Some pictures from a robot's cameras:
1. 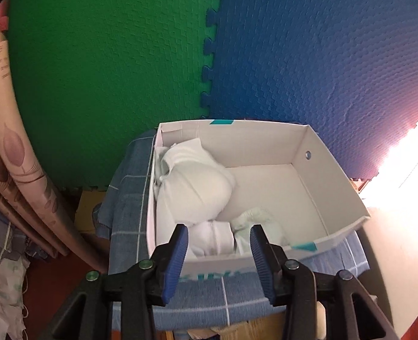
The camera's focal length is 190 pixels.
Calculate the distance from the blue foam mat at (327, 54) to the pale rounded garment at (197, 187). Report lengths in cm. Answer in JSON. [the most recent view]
{"value_cm": 45.8}

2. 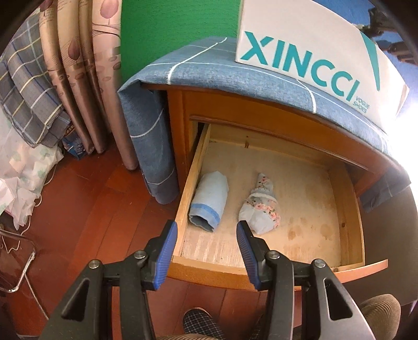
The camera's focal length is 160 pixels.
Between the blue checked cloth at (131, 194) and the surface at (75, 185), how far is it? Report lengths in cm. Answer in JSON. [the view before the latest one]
{"value_cm": 50.0}

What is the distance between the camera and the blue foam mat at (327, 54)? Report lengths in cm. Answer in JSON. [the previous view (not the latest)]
{"value_cm": 33.5}

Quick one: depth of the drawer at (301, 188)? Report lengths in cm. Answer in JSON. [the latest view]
{"value_cm": 32.2}

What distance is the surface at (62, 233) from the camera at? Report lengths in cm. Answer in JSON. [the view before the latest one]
{"value_cm": 37.4}

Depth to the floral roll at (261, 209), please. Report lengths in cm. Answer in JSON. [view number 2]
{"value_cm": 25.3}

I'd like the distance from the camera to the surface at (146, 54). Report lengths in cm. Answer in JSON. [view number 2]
{"value_cm": 44.8}

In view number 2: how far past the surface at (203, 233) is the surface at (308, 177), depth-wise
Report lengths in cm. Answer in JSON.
{"value_cm": 7.9}

